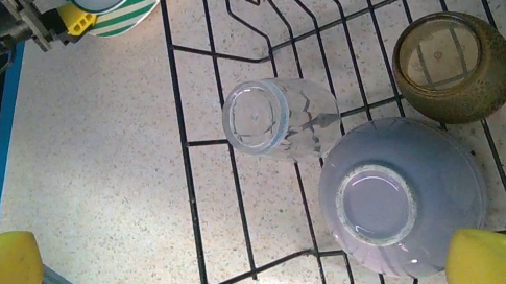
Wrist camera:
[request] Suppose a robot drags the upturned lavender cup at x=402, y=195 a little to the right. Relative to the image, is that toward the centre or away from the centre?
[reply] Away from the centre.
[request] Answer true or false: in the wrist camera view, the gripper is to the left of the small brown cup at x=452, y=67.
[reply] True.
[request] Would the small brown cup at x=452, y=67 appear on the left or right if this photo were shown mirrored?
[reply] Left.
